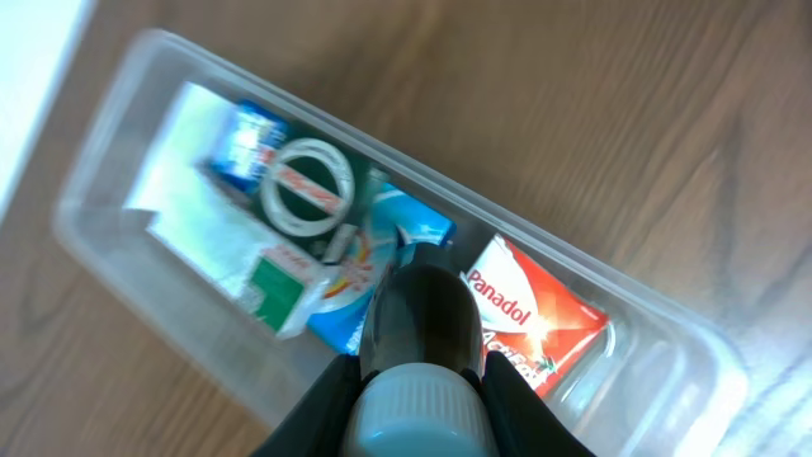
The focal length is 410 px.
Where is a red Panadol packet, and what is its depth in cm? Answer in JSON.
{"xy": [542, 325], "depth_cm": 21.1}
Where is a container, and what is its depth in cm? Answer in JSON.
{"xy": [647, 400], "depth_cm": 22.3}
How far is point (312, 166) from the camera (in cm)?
23.5
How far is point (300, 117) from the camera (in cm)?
30.9
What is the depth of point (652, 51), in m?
0.237
